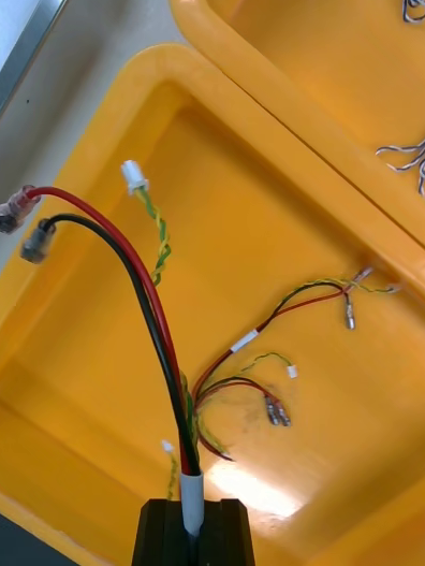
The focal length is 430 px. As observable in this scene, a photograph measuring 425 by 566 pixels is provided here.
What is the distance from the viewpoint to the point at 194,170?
0.262 meters

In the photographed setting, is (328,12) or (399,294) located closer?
(328,12)

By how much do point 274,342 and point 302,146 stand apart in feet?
0.457

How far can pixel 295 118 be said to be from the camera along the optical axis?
19.0cm

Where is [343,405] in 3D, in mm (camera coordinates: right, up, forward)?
(93, -87, 299)

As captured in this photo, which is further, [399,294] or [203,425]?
[203,425]

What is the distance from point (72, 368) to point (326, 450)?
0.199 metres

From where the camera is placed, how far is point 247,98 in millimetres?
188

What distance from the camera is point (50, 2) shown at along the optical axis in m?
0.214

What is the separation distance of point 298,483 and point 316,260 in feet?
0.584

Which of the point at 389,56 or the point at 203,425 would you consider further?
the point at 203,425

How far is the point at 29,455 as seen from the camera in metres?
0.307

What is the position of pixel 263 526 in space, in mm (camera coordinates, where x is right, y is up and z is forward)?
(42, -201, 339)

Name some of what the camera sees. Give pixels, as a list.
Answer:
- red-black cable (152,317)

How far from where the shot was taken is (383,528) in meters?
0.313

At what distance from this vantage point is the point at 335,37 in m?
0.235

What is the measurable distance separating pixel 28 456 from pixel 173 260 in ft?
0.611

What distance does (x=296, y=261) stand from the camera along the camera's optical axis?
0.272 metres
